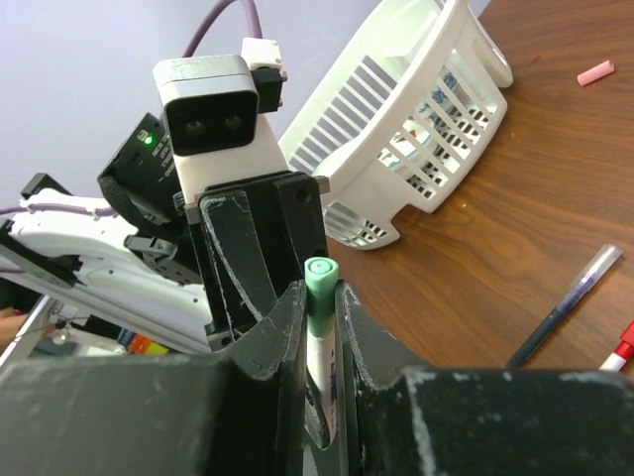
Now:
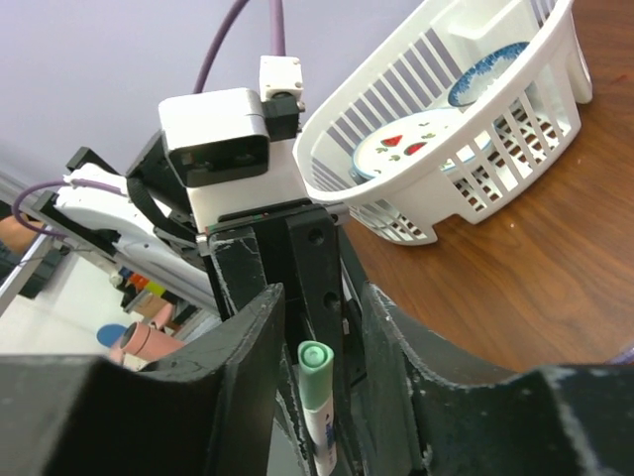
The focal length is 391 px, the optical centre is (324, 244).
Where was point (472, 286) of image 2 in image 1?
[435, 269]
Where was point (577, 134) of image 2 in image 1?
[505, 112]
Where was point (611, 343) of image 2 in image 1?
[563, 283]
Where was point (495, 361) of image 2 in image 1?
[464, 331]
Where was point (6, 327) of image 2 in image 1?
hidden
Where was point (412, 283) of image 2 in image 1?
[383, 281]
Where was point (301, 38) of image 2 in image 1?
hidden
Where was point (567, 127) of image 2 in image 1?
[494, 108]
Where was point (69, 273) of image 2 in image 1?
hidden
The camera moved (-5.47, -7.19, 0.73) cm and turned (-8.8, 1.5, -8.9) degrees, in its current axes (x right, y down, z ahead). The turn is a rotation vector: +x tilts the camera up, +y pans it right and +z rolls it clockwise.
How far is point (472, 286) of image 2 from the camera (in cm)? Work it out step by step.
Match in image 1: (435, 269)
Lens distortion: small
Corrected for the turn = (435, 269) rotated by (8.8, -1.5, 8.9) degrees = (423, 225)
Shift in y = 225 - 286 = -61 px
Pixels from centre = 225 - 244 = -19 px
Depth = (focal length × move down - pixels from centre × move ahead) / shift = (391 × (-7.19) - (-19) × 0.73) / (-61) = (-2811.29 - (-13.87)) / (-61) = -2797.42 / (-61) = 45.9 cm
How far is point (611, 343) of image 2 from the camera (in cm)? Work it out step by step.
Match in image 1: (563, 283)
Lens distortion: small
Corrected for the turn = (563, 283) rotated by (8.8, -1.5, 8.9) degrees = (543, 258)
Shift in y = 258 - 343 = -85 px
Pixels from centre = 258 - 244 = 14 px
Depth = (focal length × move down - pixels from centre × move ahead) / shift = (391 × (-7.19) - 14 × 0.73) / (-85) = (-2811.29 - 10.22) / (-85) = -2821.51 / (-85) = 33.2 cm
